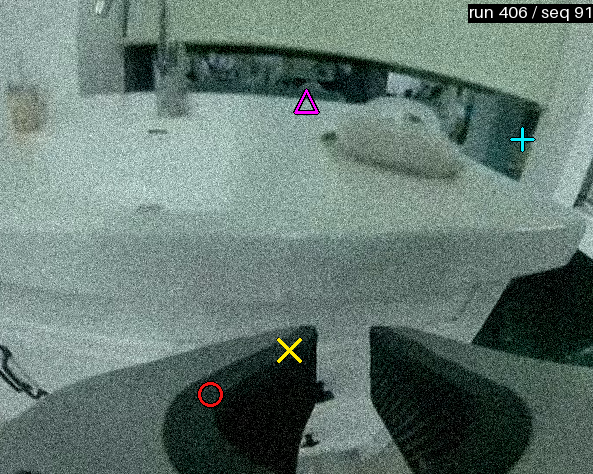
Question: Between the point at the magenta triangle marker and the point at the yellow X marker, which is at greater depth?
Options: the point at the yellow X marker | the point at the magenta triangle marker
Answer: the point at the magenta triangle marker

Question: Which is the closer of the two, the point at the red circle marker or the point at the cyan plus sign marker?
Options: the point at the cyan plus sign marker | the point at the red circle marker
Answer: the point at the red circle marker

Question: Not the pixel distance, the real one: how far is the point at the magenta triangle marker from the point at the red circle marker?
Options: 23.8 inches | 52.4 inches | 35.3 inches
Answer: 23.8 inches

